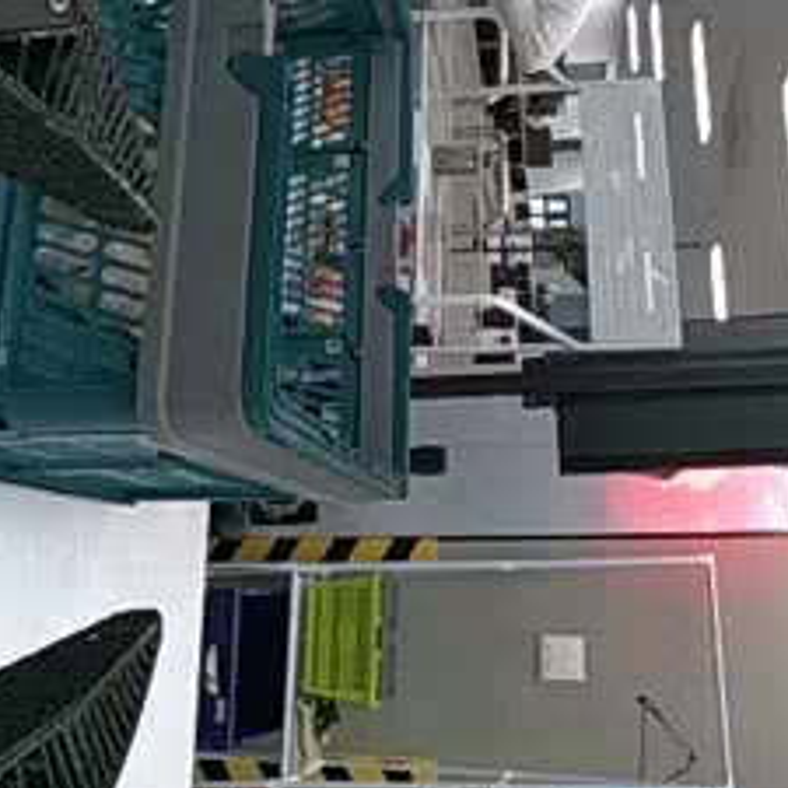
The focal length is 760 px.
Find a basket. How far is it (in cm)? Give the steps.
Location: (344, 600)
Edges: (344, 579), (344, 698)
Size in pixels = 698 - 579 = 119 px
Real size ≈ 30.4 cm
Distance from the camera = focal length × real size / size in pixels = 760 × 30.4 / 119 = 194.2 cm
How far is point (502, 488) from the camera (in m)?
2.377
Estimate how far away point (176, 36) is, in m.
0.362
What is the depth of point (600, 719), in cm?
215.2
